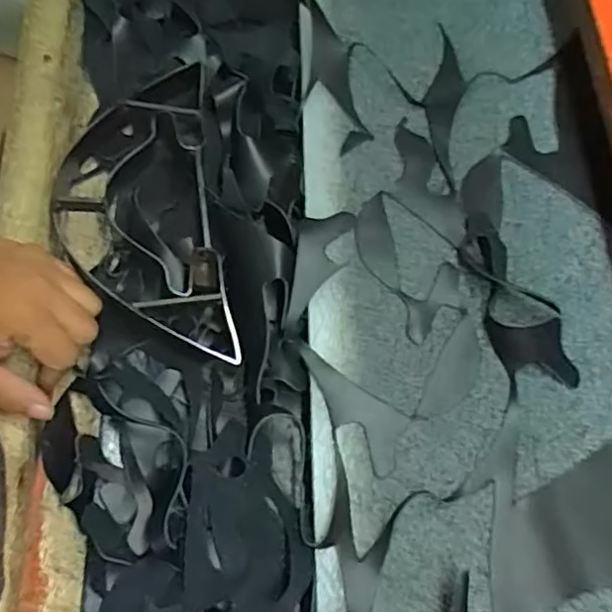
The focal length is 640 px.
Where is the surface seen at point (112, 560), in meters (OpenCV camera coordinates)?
(-0.121, 0.159, 0.398)

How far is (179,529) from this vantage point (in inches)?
16.42

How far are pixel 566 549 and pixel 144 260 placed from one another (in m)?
0.35

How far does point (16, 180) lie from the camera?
472 millimetres

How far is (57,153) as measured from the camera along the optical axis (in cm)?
50.8

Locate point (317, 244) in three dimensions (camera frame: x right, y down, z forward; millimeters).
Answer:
(9, -47, 482)

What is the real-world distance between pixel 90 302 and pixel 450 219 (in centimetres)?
27.2

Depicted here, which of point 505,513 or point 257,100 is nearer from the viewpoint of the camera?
point 505,513

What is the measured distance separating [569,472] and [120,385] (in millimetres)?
311

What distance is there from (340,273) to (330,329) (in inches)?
1.73

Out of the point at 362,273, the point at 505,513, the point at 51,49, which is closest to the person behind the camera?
the point at 505,513

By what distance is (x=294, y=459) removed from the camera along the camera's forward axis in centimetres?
45.7

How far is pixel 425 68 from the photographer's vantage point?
1.780 ft

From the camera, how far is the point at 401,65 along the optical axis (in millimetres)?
537

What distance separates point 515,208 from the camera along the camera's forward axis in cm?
49.6

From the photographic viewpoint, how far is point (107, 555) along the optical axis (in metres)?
0.40

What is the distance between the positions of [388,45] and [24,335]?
375mm

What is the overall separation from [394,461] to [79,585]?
218 mm

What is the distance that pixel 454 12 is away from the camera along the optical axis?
56.8cm

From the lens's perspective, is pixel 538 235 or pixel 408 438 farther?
pixel 538 235

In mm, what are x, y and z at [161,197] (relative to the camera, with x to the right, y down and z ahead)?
(-115, -86, 507)

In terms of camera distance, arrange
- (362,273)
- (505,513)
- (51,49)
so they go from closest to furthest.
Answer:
(505,513)
(362,273)
(51,49)

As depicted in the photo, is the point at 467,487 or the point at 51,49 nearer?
the point at 467,487
